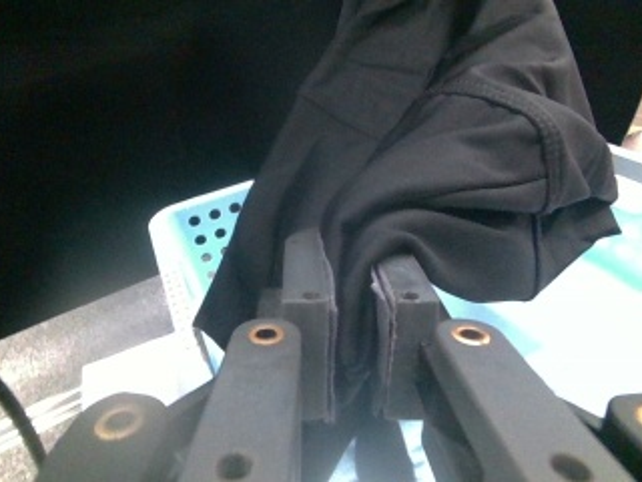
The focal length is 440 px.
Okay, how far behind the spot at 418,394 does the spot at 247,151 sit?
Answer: 99.3 cm.
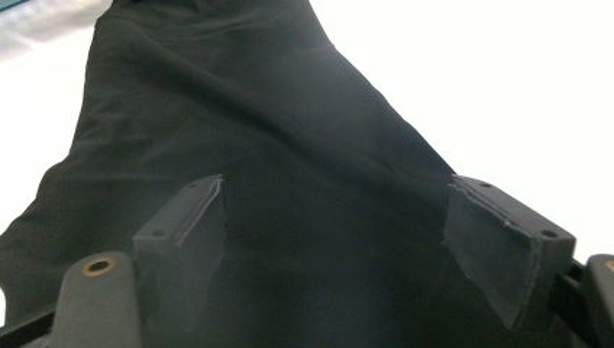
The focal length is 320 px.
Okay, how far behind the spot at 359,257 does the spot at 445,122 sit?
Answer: 4.1 cm.
